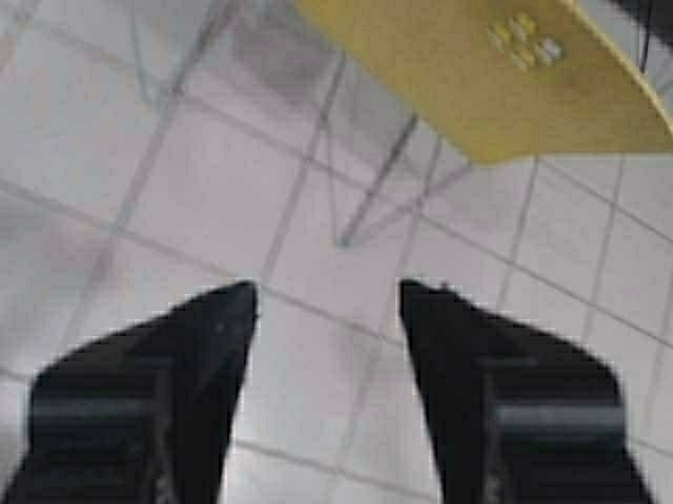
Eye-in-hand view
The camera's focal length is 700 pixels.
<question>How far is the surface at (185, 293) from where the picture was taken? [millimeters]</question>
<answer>1245</answer>
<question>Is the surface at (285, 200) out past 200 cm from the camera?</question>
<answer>no</answer>
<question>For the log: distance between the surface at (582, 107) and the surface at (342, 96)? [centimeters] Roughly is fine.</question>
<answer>70</answer>
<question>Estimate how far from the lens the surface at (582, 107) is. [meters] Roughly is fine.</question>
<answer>0.76</answer>
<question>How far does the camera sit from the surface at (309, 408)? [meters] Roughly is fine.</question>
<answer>1.27</answer>
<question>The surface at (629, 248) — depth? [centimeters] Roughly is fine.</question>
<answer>166</answer>
